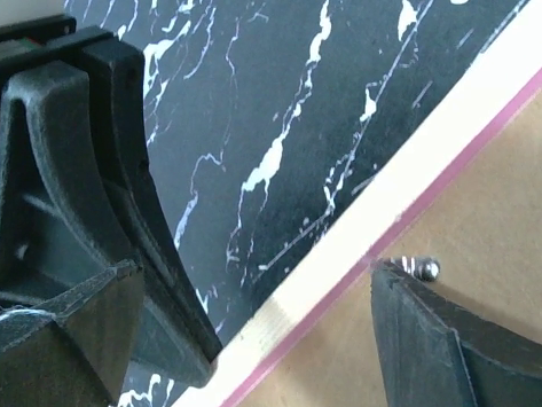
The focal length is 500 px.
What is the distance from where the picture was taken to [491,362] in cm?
7.1

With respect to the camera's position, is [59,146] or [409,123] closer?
[59,146]

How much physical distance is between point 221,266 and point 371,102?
0.316 feet

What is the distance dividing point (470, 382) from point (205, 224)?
0.172 meters

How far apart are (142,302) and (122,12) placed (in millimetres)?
245

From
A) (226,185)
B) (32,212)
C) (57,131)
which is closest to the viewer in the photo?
(57,131)

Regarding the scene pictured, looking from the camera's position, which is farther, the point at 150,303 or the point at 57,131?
the point at 150,303

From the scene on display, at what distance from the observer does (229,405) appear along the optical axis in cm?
18.7

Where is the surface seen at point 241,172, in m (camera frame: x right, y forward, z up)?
(-0.013, 0.223, 0.014)

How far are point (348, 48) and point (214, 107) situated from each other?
7.8 centimetres

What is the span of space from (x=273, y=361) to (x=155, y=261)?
0.055 meters

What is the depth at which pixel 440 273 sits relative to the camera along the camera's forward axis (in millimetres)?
142

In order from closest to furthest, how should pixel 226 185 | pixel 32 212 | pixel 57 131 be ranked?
1. pixel 57 131
2. pixel 32 212
3. pixel 226 185

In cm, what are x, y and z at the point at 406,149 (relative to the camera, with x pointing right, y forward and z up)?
(4.0, 14.6, 1.6)

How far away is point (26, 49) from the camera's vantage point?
0.134m

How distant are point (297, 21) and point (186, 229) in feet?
0.358

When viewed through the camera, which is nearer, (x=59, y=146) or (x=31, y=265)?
(x=59, y=146)

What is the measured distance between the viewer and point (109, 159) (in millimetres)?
163

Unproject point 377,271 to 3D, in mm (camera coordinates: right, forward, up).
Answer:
(31, 144, -20)

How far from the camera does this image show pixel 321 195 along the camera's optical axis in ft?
0.624

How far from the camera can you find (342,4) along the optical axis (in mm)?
199

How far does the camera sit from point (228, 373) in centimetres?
18.2

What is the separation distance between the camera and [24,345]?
0.083m
